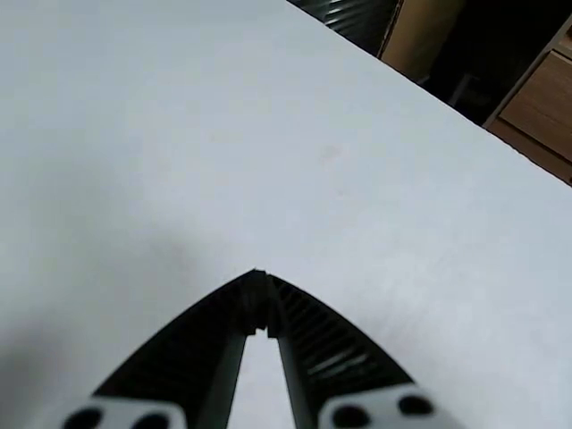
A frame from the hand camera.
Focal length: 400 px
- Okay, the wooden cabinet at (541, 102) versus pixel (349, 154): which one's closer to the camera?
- pixel (349, 154)
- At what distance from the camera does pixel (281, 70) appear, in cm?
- 35.5 centimeters
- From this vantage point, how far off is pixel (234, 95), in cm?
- 31.6 centimeters
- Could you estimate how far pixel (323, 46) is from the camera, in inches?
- 15.7 inches
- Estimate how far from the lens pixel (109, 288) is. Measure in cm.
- 19.8 centimeters
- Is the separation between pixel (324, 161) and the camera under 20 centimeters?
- no
